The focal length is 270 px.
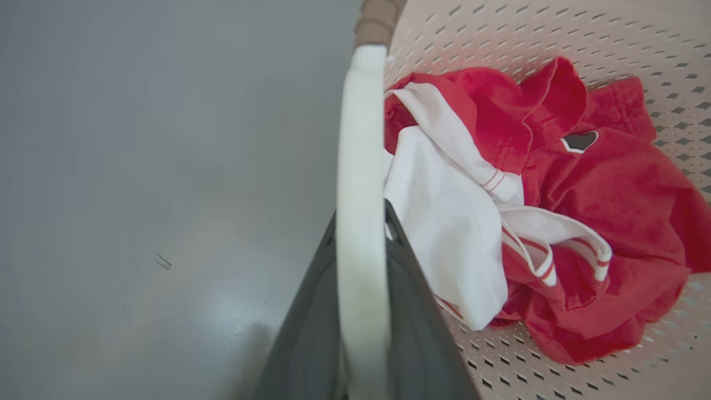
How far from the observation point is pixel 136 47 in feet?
1.105

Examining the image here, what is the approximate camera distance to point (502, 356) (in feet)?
0.629

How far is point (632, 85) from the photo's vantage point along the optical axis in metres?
0.189

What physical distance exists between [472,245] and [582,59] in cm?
15.3

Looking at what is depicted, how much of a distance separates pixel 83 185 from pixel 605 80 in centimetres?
54.3

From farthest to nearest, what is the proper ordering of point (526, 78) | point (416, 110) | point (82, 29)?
point (82, 29)
point (526, 78)
point (416, 110)

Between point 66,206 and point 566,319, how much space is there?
0.509m

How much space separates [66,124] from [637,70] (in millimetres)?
577

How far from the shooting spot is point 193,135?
31.8 centimetres

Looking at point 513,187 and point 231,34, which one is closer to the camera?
point 513,187

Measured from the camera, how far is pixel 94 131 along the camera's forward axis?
1.071ft

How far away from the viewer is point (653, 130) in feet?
0.635

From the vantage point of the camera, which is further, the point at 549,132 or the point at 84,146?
the point at 84,146

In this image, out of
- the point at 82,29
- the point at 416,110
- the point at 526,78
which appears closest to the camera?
the point at 416,110

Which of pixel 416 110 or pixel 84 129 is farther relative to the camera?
pixel 84 129

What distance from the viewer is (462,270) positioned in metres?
0.155

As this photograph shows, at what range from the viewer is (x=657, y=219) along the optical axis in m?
0.177

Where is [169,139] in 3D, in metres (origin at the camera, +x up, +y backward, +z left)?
(0.062, -0.321, 0.221)

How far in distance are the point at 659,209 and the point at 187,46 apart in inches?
19.75

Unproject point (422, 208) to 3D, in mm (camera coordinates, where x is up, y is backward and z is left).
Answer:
(-10, -162, -40)

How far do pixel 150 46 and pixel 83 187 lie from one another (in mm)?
196

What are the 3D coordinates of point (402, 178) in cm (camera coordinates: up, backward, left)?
(0.8, -15.8, -2.8)

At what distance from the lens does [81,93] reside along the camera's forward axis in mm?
324
